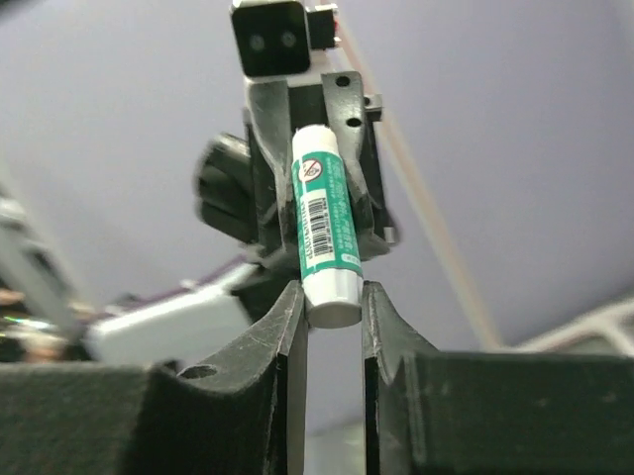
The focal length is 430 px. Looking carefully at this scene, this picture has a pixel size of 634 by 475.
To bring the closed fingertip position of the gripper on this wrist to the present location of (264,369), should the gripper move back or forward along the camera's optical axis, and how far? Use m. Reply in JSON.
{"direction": "back", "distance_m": 0.072}

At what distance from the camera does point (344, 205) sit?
0.149 metres

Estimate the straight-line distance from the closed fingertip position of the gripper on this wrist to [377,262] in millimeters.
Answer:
604

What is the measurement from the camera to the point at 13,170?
2.498 feet

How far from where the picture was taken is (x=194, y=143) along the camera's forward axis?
725mm

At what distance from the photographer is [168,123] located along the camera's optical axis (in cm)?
71.8

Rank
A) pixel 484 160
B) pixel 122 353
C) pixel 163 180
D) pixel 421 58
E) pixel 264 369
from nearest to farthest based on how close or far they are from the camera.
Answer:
pixel 264 369, pixel 122 353, pixel 421 58, pixel 484 160, pixel 163 180

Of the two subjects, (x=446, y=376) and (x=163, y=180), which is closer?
(x=446, y=376)

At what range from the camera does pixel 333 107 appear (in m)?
0.220

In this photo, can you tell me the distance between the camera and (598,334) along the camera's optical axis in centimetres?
67.0

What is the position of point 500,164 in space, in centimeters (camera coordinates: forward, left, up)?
(69.2, -30.8, 12.2)

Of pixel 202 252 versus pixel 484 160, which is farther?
pixel 202 252

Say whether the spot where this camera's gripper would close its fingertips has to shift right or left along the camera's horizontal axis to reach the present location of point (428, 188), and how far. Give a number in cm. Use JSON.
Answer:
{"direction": "right", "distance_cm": 17.8}

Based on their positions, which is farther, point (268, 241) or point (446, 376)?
point (268, 241)

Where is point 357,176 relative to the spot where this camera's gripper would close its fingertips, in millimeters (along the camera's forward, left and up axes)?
(50, -10, 46)

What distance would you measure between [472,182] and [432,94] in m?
0.160

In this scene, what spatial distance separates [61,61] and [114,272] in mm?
353

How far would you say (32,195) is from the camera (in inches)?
30.35

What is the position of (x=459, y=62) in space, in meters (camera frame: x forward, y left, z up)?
(0.648, -0.222, 0.272)

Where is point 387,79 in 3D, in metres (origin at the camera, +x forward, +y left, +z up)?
(0.657, -0.111, 0.245)

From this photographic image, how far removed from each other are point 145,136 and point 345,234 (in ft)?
2.210

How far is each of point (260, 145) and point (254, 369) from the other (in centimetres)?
15.2

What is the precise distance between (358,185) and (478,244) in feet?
1.968

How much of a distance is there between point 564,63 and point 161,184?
686 mm

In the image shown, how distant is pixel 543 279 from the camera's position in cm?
75.2

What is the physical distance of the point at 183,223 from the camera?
76.6 centimetres

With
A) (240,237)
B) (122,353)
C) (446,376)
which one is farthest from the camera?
(122,353)
